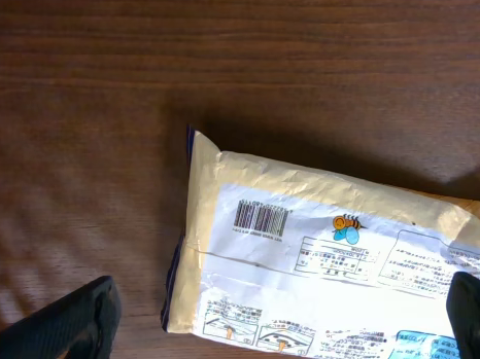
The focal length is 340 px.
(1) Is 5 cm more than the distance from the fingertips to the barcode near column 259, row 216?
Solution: No.
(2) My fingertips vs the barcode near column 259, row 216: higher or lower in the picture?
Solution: Lower.
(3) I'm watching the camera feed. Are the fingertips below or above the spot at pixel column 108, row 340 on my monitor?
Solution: Above.
